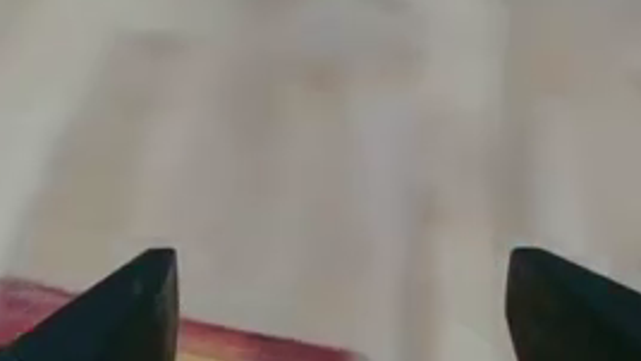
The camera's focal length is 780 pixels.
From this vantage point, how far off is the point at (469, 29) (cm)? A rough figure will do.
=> 50 cm.
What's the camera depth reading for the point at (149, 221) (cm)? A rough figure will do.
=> 37 cm.
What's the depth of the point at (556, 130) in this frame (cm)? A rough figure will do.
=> 45 cm.
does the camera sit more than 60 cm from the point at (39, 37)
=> No.
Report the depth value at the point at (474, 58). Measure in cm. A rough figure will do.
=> 48 cm.
